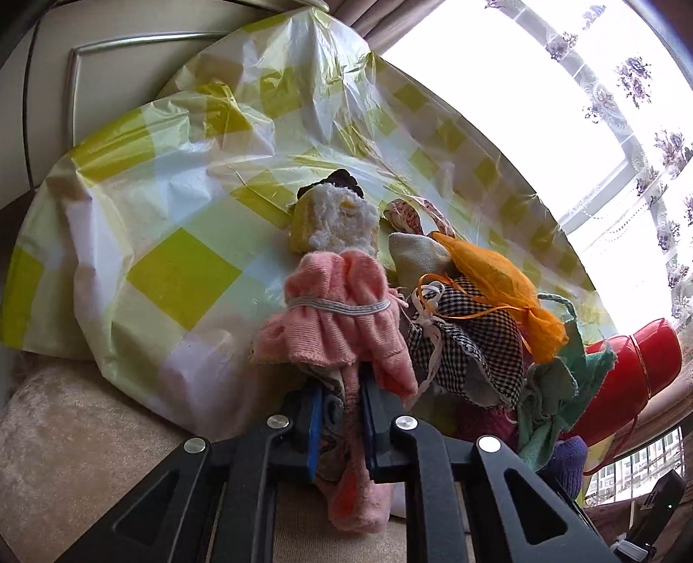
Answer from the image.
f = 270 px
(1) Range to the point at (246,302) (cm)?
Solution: 15.7 centimetres
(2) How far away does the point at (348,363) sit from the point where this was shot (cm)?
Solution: 9.7 centimetres
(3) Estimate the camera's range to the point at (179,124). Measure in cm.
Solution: 14.2 centimetres
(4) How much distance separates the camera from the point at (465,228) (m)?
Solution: 0.466 metres
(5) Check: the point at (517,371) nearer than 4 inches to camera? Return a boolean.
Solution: False
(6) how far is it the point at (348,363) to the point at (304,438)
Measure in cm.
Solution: 3.4 centimetres
